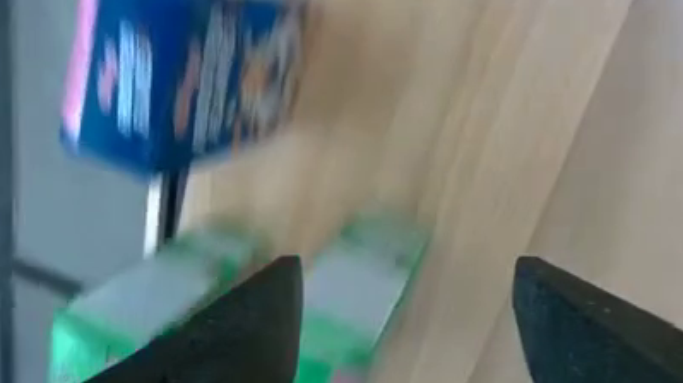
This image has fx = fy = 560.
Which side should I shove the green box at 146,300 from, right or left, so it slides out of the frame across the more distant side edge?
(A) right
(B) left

B

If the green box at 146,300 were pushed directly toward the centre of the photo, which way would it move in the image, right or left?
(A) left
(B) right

B

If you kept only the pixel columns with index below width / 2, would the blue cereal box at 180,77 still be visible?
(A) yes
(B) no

A

